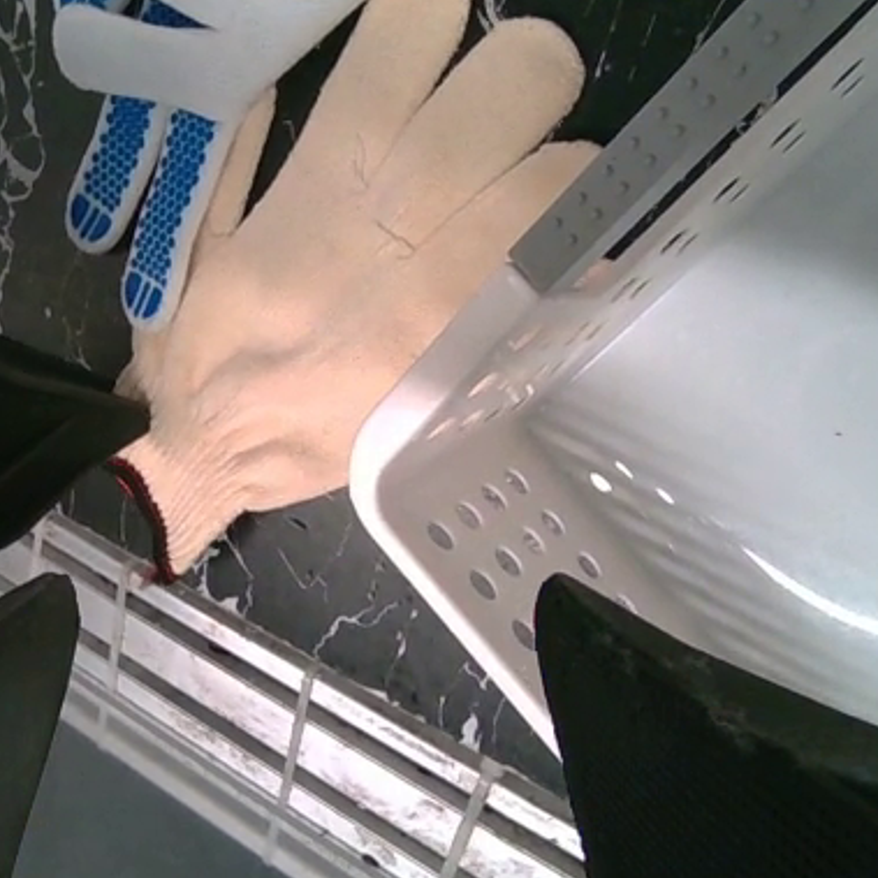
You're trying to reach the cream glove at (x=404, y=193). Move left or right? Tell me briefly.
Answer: To bring the tool in line with the cream glove at (x=404, y=193), nudge it right.
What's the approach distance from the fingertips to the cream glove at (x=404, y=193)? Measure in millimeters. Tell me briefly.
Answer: The approach depth from the fingertips to the cream glove at (x=404, y=193) is about 157 millimeters.
